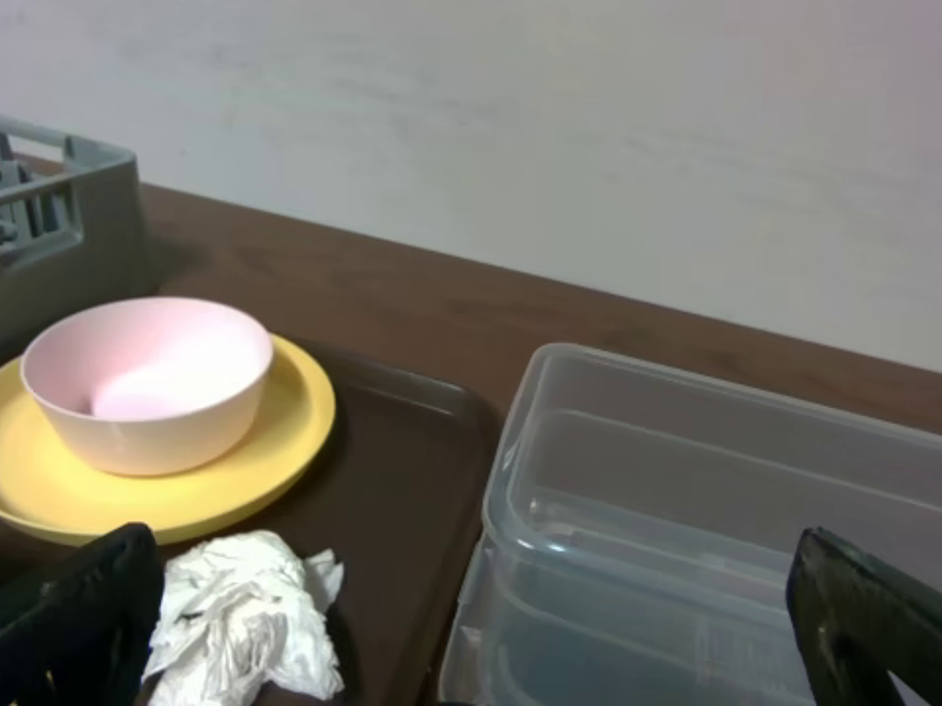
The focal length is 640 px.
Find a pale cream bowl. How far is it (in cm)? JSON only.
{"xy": [144, 371], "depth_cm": 36.4}
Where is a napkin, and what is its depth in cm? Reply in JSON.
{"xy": [240, 638], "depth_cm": 22.6}
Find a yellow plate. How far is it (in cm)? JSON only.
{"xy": [65, 501], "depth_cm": 29.4}
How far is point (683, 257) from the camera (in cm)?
56.9
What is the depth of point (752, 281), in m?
0.56
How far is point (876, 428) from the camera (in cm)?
27.3
